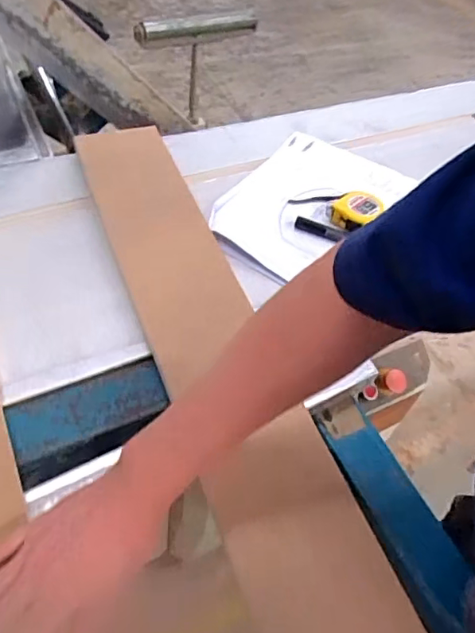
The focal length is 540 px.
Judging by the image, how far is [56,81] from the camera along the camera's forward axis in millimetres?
836

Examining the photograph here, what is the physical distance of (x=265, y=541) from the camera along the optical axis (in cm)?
46.5

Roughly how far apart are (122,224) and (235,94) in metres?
2.100

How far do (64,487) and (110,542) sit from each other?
109mm

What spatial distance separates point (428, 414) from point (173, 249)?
1175 millimetres

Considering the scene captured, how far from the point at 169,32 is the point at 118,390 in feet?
2.873

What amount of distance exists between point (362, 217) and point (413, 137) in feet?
0.987

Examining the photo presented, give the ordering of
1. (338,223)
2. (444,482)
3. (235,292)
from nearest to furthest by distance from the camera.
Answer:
(235,292), (338,223), (444,482)

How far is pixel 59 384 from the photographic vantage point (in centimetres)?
56.3

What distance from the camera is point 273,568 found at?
45.4 centimetres

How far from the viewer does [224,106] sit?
249.1 cm

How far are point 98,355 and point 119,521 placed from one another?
21.0cm

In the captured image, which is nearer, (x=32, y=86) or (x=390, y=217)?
(x=390, y=217)

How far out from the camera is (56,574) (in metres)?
0.395

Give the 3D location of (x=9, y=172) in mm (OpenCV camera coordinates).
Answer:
(-317, -201, 741)

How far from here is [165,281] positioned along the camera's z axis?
0.644m

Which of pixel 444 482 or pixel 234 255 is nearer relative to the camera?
pixel 234 255

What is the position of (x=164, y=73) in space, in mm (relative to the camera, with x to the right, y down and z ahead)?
(-354, -1178, 2538)

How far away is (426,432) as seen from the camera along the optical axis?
1611 mm

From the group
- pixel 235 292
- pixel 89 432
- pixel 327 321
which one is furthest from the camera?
pixel 235 292

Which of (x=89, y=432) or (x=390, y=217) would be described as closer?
(x=390, y=217)

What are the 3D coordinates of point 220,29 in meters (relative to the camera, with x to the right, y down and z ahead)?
(-0.037, -0.636, 1.150)

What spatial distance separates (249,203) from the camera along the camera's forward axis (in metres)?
0.740
